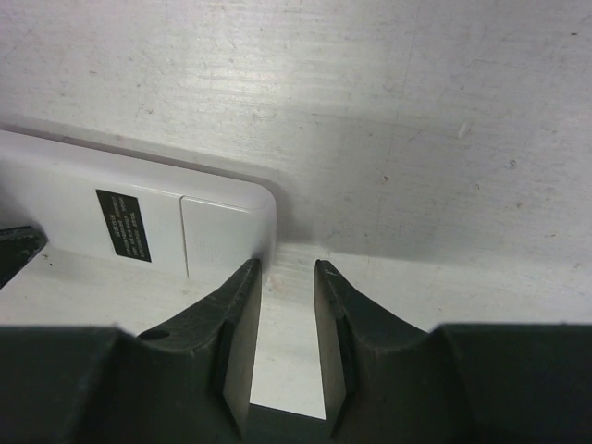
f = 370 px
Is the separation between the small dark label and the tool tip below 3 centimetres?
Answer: No
